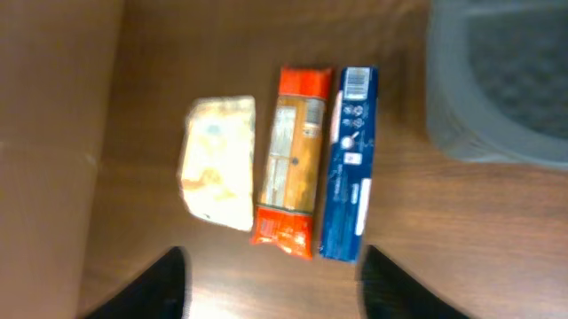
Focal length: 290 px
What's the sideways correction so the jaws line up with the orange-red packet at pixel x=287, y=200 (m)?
right 0.003 m

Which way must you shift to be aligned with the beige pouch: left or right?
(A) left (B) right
(A) left

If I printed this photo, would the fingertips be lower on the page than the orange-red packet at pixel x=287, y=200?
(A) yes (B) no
(A) yes

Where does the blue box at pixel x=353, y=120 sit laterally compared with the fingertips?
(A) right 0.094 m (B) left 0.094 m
(A) right 0.094 m

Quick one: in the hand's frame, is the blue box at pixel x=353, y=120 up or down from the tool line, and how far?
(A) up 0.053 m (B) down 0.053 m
(B) down 0.053 m

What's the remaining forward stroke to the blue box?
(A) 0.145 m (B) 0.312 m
(B) 0.312 m

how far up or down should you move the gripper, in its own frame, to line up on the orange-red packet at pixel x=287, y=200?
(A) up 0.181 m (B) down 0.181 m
(B) down 0.181 m

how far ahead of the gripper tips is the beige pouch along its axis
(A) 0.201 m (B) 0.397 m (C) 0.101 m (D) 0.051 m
(B) 0.397 m

